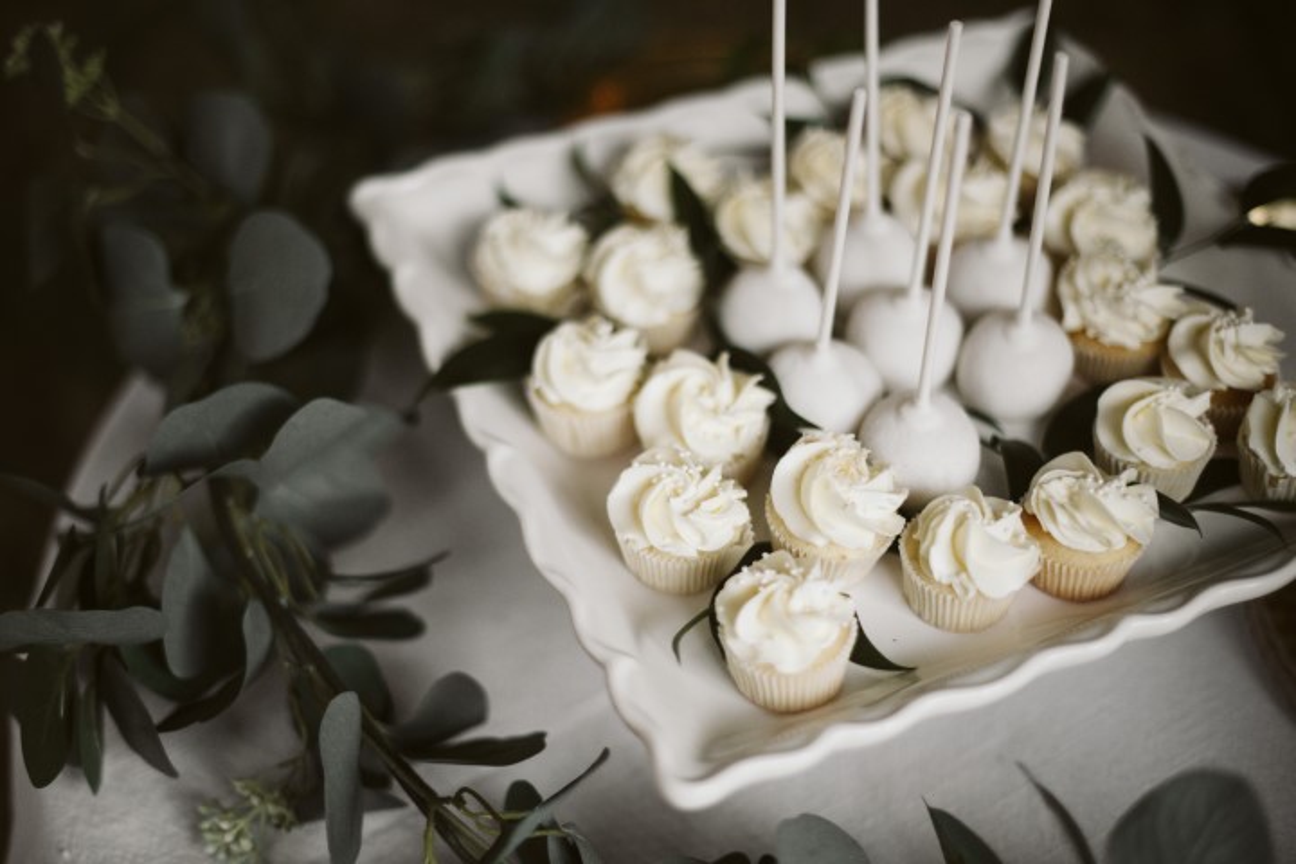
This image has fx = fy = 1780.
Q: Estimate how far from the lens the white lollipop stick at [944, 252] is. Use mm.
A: about 548 mm
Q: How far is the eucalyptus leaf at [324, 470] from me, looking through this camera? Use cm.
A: about 62.4 cm
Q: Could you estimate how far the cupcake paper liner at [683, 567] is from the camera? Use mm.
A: about 572 mm
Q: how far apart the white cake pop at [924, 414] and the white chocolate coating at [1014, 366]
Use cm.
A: about 4.8 cm
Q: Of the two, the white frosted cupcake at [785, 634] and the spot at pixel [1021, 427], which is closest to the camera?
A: the white frosted cupcake at [785, 634]
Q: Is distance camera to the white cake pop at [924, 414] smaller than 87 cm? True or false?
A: true
